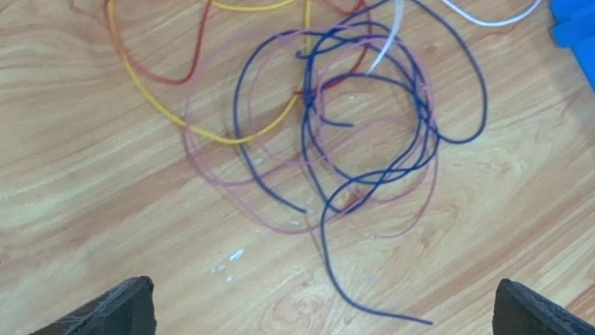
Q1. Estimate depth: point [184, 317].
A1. About 33.8cm from the camera.

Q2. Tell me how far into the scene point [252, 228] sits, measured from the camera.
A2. The depth is 35.5cm.

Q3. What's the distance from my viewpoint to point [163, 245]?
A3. That's 33.9cm.

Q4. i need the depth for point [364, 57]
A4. Maybe 38.9cm.

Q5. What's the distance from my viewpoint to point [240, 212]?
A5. The depth is 35.4cm.

